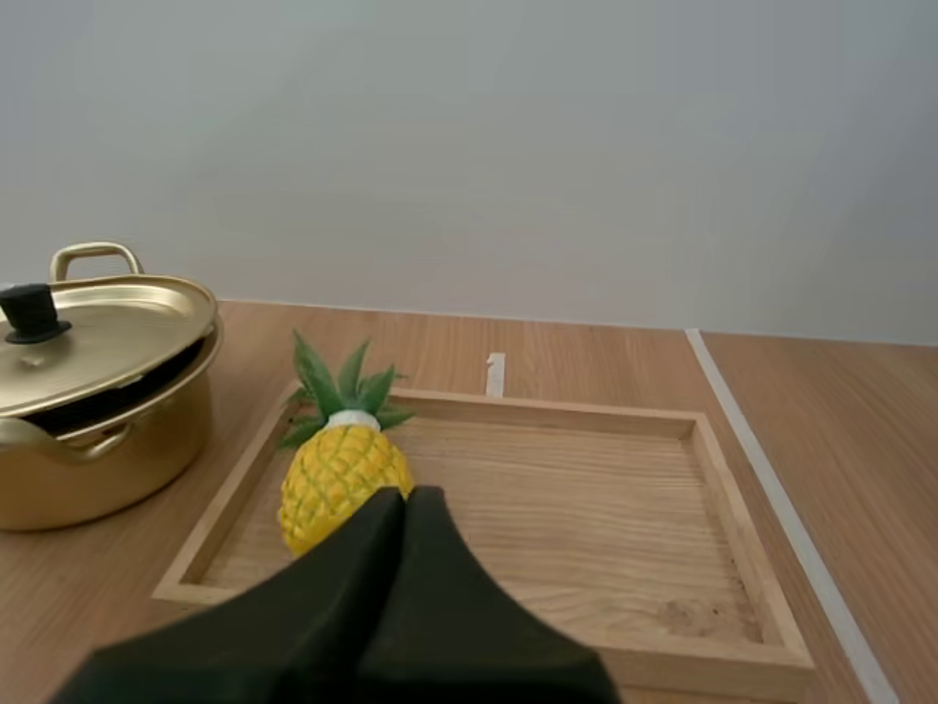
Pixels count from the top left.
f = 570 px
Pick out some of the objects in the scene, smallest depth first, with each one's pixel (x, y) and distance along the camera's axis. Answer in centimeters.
1. yellow toy pineapple: [343, 453]; 24.3 cm
2. gold metal pot: [104, 396]; 25.4 cm
3. gold pot lid: [65, 342]; 27.9 cm
4. wooden tray: [629, 533]; 28.4 cm

